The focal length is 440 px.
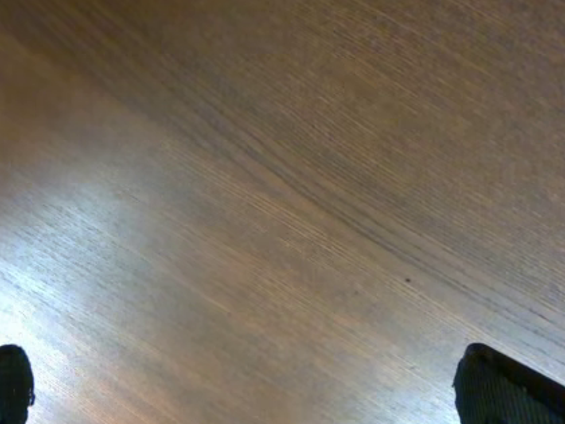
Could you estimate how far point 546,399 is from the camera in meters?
0.072

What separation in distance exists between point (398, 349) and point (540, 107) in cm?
17.7

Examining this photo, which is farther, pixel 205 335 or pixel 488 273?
pixel 205 335

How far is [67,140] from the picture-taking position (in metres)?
0.312

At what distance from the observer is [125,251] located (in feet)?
1.089

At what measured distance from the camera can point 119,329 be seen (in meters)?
0.356

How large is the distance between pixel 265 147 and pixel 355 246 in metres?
0.089

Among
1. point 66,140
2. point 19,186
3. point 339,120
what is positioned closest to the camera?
point 339,120

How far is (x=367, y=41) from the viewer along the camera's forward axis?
0.842 feet

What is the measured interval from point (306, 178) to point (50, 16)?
0.207 metres

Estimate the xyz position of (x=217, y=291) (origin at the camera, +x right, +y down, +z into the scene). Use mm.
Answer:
(-50, 60, 327)

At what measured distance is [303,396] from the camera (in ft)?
1.121

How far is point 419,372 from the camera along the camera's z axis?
31.6cm

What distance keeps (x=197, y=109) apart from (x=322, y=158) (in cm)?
8.9

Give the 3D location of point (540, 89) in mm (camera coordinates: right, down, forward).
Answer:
(141, -67, 249)

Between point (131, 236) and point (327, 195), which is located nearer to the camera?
point (327, 195)

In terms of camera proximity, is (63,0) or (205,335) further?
(205,335)

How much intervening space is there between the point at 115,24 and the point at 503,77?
240mm

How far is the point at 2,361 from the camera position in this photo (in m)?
0.081

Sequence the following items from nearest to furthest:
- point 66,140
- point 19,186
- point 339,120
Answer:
1. point 339,120
2. point 66,140
3. point 19,186

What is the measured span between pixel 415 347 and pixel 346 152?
0.477ft

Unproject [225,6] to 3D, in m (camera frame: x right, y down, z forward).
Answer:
(-0.035, -0.126, 0.265)

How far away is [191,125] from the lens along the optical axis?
0.291m
